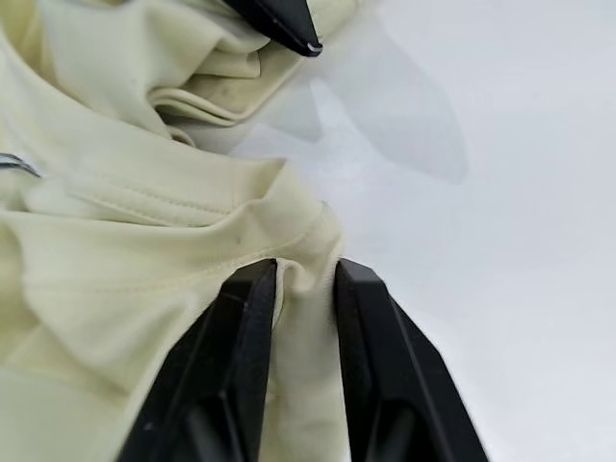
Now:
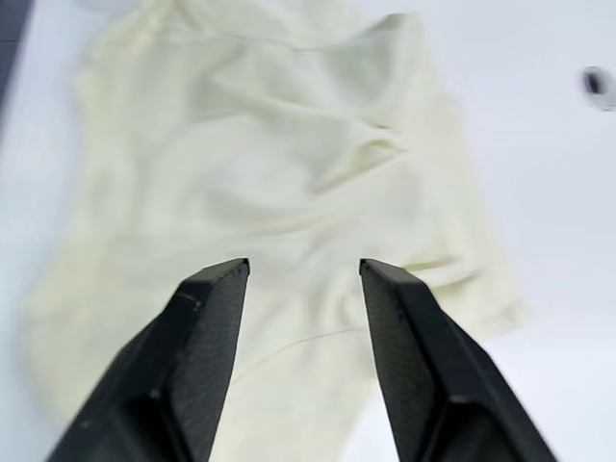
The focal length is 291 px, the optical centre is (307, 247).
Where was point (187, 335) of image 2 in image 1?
on the gripper
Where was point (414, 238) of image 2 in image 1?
hidden
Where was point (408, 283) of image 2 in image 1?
on the gripper
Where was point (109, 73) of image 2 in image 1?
out of view
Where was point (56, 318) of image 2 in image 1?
out of view
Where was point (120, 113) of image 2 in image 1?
out of view
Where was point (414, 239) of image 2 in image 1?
hidden
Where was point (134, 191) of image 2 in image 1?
out of view
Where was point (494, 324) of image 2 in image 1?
out of view
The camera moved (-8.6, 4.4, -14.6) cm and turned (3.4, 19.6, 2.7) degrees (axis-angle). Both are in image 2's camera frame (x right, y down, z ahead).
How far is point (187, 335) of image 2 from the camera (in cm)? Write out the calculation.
Same point in image 1: it moves with the camera, so can't triangulate
Estimated depth ≈ 5.9 cm
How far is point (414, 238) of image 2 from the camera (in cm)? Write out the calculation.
Same point in image 1: hidden, so can't triangulate
Estimated depth ≈ 24.2 cm
